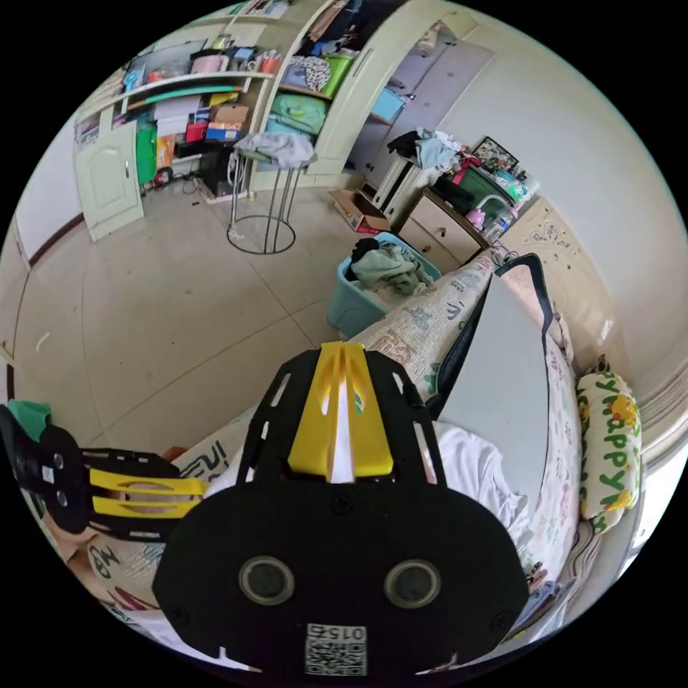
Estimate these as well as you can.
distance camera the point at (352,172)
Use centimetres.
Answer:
It's about 171.6 cm away.
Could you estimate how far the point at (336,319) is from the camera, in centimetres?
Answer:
The depth is 86.8 cm.
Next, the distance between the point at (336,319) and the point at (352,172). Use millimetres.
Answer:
Straight line: 1998 mm.
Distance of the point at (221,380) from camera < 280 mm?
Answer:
No.
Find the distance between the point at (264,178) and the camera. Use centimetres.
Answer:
The depth is 119.2 cm.
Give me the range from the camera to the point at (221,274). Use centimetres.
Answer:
It's about 83.3 cm away.
